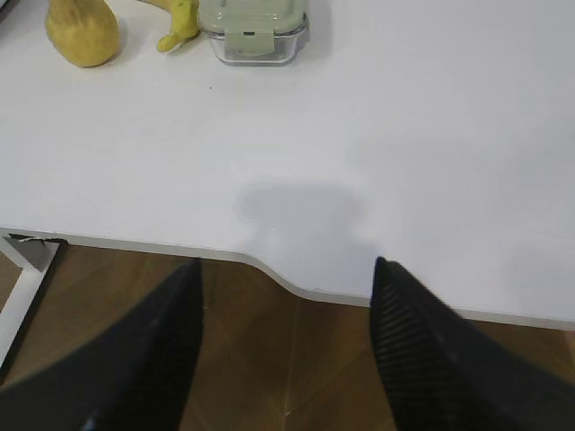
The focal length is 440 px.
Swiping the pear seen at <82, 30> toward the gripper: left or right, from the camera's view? Right.
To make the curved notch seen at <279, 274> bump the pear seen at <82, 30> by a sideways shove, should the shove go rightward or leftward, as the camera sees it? Leftward.
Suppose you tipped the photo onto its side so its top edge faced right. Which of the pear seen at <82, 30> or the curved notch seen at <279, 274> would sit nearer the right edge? The pear.
